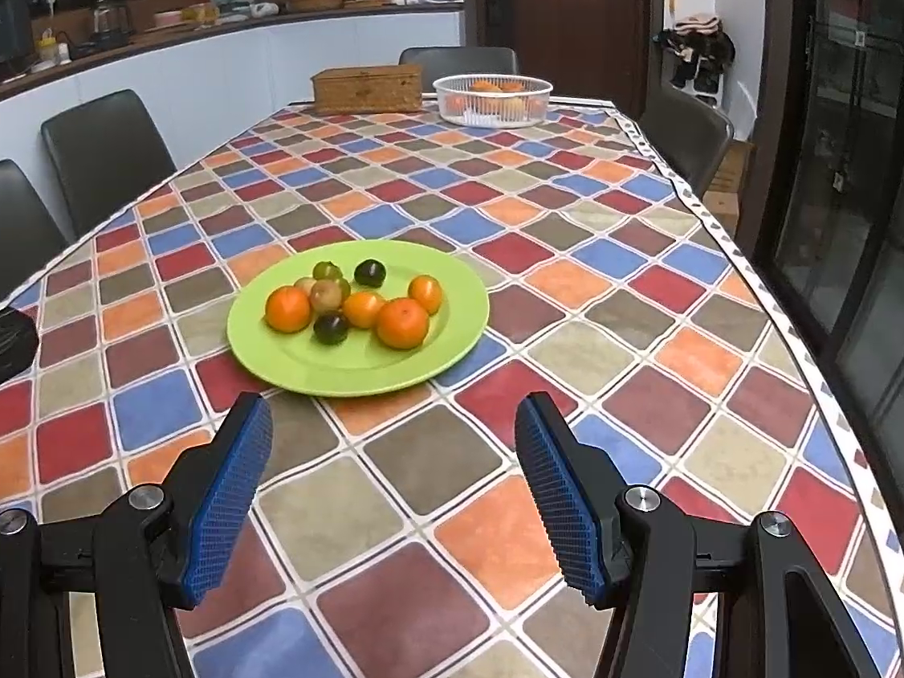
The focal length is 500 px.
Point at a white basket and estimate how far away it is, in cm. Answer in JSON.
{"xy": [464, 106], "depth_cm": 97.1}
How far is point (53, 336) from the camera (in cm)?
42.7
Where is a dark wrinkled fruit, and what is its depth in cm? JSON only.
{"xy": [370, 273], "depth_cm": 45.7}
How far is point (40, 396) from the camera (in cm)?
34.8
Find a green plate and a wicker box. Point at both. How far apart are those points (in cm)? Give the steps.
Green plate: at (299, 364), depth: about 36.6 cm
Wicker box: at (379, 88), depth: about 109.9 cm
Gap in the image plane: about 48.8 cm
Depth gap = 109.9 - 36.6 = 73.3 cm
Distance = sqrt(gap in the image plane^2 + depth gap^2) = sqrt(48.8^2 + 73.3^2) = 88.1 cm
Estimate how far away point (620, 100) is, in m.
2.33
